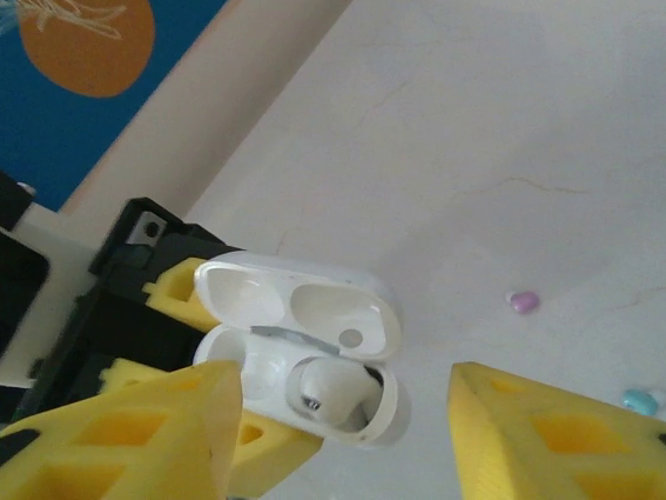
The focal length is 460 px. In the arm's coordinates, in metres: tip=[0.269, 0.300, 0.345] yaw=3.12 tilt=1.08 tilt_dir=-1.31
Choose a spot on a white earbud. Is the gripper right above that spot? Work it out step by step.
White earbud: pixel (323, 388)
Where the gripper would land: (376, 395)
Gap right in the image ≈ -0.009 m
Gap up in the image ≈ 0.001 m
Image right, in the arm's axes = (cos(yaw), sin(yaw)) = (cos(3.12), sin(3.12)) = (-1.000, 0.022)
Image up, in the arm's axes = (-sin(yaw), cos(yaw)) = (-0.022, -1.000)
Move = gap right * image right + gap up * image up = -0.009 * (-1.000, 0.022) + 0.001 * (-0.022, -1.000) = (0.009, -0.001) m
New position = tip + move = (0.269, 0.300) + (0.009, -0.001) = (0.278, 0.299) m
Distance to move = sqrt(0.009^2 + (-0.001)^2) = 0.009 m
Lined up (within 0.02 m)? 0.009 < 0.02, so yes
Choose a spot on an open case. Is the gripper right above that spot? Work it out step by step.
Open case: pixel (268, 377)
Where the gripper would land: (376, 395)
Gap right in the image ≈ -0.027 m
Gap up in the image ≈ 0.006 m
Image right, in the arm's axes = (cos(yaw), sin(yaw)) = (cos(3.12), sin(3.12)) = (-1.000, 0.022)
Image up, in the arm's axes = (-sin(yaw), cos(yaw)) = (-0.022, -1.000)
Move = gap right * image right + gap up * image up = -0.027 * (-1.000, 0.022) + 0.006 * (-0.022, -1.000) = (0.027, -0.007) m
New position = tip + move = (0.269, 0.300) + (0.027, -0.007) = (0.296, 0.293) m
Distance to move = sqrt(0.027^2 + (-0.007)^2) = 0.028 m
Lined up (within 0.02 m)? 0.028 >= 0.02, so no
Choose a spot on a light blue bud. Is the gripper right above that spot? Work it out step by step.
Light blue bud: pixel (639, 401)
Where the gripper would land: (376, 395)
Gap right in the image ≈ 0.071 m
Gap up in the image ≈ 0.040 m
Image right, in the arm's axes = (cos(yaw), sin(yaw)) = (cos(3.12), sin(3.12)) = (-1.000, 0.022)
Image up, in the arm's axes = (-sin(yaw), cos(yaw)) = (-0.022, -1.000)
Move = gap right * image right + gap up * image up = 0.071 * (-1.000, 0.022) + 0.040 * (-0.022, -1.000) = (-0.072, -0.038) m
New position = tip + move = (0.269, 0.300) + (-0.072, -0.038) = (0.197, 0.262) m
Distance to move = sqrt((-0.072)^2 + (-0.038)^2) = 0.081 m
Lined up (within 0.02 m)? 0.081 >= 0.02, so no
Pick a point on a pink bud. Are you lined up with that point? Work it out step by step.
Pink bud: pixel (524, 302)
Where the gripper would land: (376, 395)
Gap right in the image ≈ 0.008 m
Gap up in the image ≈ 0.126 m
Image right, in the arm's axes = (cos(yaw), sin(yaw)) = (cos(3.12), sin(3.12)) = (-1.000, 0.022)
Image up, in the arm's axes = (-sin(yaw), cos(yaw)) = (-0.022, -1.000)
Move = gap right * image right + gap up * image up = 0.008 * (-1.000, 0.022) + 0.126 * (-0.022, -1.000) = (-0.011, -0.126) m
New position = tip + move = (0.269, 0.300) + (-0.011, -0.126) = (0.258, 0.174) m
Distance to move = sqrt((-0.011)^2 + (-0.126)^2) = 0.126 m
Lined up (within 0.02 m)? 0.126 >= 0.02, so no
